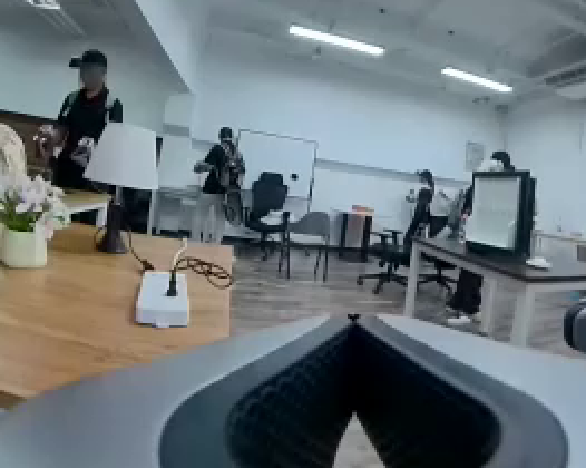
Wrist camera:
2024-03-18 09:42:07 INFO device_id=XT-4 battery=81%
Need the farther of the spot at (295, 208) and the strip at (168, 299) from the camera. The spot at (295, 208).
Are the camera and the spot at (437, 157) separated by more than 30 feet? No.
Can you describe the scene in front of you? I see a bright room with white walls, ceiling lights and a wood-look floor, where several people are standing among desks and office chairs. On the left is a wooden table with a lamp, flowers in a pale pot and a white box with a black plug in it. A whiteboard stands toward the back, and a dark-framed object sits on a table to the right.
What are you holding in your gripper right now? My gripper doesn't appear to be holding anything.
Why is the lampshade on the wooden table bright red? The lampshade isn't red; it's white.
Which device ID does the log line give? XT-4
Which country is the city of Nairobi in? Nairobi is in Kenya.
